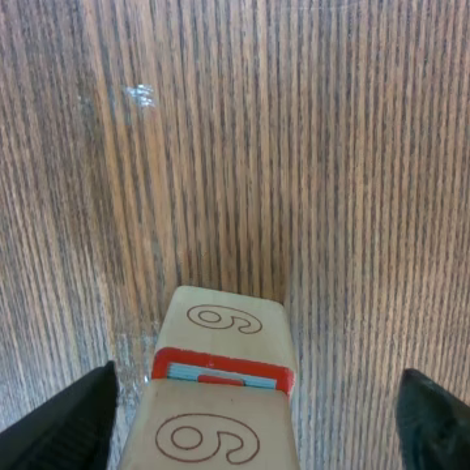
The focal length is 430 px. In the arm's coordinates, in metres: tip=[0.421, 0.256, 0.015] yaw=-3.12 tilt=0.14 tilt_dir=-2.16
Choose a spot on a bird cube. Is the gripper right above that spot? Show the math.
Bird cube: pixel (225, 344)
Where the gripper would land: (250, 332)
Gap right in the image ≈ -0.007 m
Gap up in the image ≈ 0.013 m, after correcting for the viewing angle (in raw pixels, the point is below the landing spot)
Image right, in the arm's axes = (cos(yaw), sin(yaw)) = (cos(-3.12), sin(-3.12)) = (-1.000, -0.022)
Image up, in the arm's axes = (-sin(yaw), cos(yaw)) = (0.022, -1.000)
Move = gap right × image right + gap up × image up = -0.007 × (-1.000, -0.022) + 0.013 × (0.022, -1.000) = (0.007, -0.013) m
Target = tip + move = (0.421, 0.256) + (0.007, -0.013) = (0.428, 0.243) m
Length of the move = √(0.007² + (-0.013)²) = 0.015 m
Lined up (within 0.02 m)? 0.015 < 0.02, so yes
